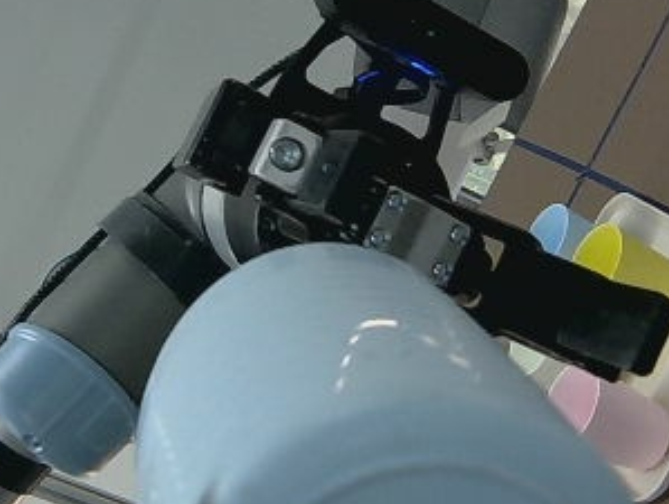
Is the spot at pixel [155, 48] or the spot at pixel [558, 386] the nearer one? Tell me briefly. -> The spot at pixel [558, 386] is closer.
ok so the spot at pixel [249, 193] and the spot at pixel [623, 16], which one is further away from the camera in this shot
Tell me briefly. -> The spot at pixel [623, 16] is farther.
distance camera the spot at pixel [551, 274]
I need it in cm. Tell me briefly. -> 32.3 cm from the camera.
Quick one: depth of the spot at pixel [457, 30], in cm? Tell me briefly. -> Roughly 34.3 cm from the viewpoint.
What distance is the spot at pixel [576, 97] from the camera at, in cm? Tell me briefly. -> Its depth is about 130.3 cm.
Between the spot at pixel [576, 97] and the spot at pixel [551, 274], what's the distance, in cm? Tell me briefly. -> roughly 102.7 cm
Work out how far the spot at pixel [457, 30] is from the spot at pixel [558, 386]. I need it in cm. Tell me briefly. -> 61.2 cm
